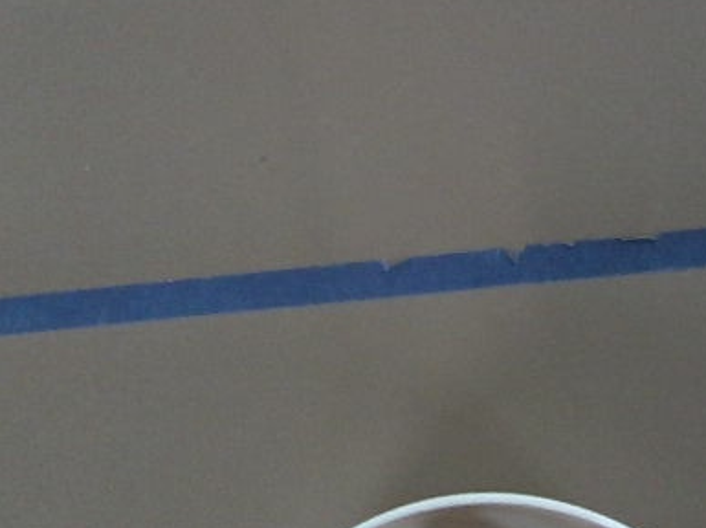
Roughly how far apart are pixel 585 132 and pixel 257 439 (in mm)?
115

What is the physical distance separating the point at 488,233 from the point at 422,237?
0.02 meters

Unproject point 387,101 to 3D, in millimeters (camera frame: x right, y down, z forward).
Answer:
(9, -42, 220)

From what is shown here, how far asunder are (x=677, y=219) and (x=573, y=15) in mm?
59

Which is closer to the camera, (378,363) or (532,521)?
(532,521)

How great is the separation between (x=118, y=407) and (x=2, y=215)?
60mm

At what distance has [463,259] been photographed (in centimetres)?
21.7

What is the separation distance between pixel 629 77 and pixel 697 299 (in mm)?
59

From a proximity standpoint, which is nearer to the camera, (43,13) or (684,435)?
(684,435)

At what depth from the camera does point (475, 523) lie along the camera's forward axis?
19.6 centimetres

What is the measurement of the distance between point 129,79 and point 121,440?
0.10 m

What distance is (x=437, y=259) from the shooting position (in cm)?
21.7

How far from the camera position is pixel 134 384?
0.739 ft

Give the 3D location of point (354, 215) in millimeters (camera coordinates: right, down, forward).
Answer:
(1, -13, 220)

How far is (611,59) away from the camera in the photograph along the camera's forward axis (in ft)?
0.70

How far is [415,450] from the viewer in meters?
0.22

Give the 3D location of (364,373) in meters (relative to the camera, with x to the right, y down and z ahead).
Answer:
(0.003, 0.028, 0.219)

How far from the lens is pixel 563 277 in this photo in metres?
0.21

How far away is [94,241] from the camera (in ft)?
0.75

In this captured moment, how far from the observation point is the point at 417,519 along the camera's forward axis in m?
0.19

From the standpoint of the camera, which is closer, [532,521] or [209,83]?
[532,521]
